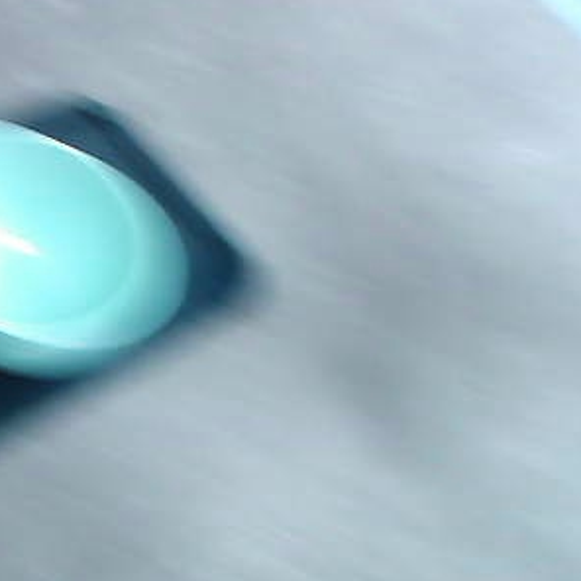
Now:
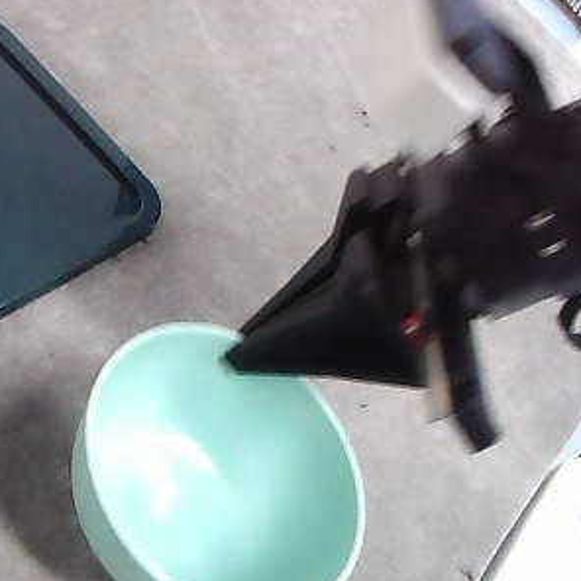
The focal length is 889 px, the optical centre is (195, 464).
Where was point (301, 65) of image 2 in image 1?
[391, 132]
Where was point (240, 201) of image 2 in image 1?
[331, 268]
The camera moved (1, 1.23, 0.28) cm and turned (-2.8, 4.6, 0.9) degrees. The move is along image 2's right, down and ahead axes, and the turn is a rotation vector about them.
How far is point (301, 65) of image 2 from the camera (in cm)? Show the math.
Same point in image 1: (391, 132)
Lens distortion: small
With the camera's turn undone = (391, 132) rotated by (2.8, -4.6, -0.9) degrees = (315, 84)
Parallax in y = 84 - 65 = 19 px
Pixels from centre = 84 - 464 = -380 px
Depth = (focal length * move down - pixels from centre * move ahead) / parallax = (889 * 1.23 - (-380) * 0.28) / 19 = (1093.47 - (-106.4)) / 19 = 1199.87 / 19 = 63.2 cm
